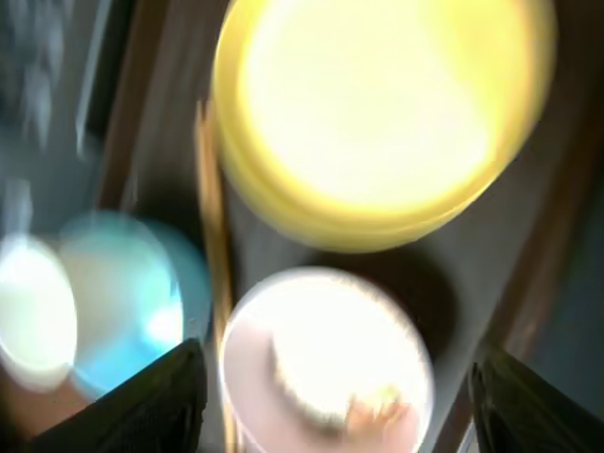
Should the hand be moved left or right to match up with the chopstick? Left.
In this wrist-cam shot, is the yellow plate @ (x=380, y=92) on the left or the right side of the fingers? Right.
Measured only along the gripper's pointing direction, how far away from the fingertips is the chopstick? Around 193 mm.
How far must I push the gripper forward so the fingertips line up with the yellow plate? Around 175 mm.
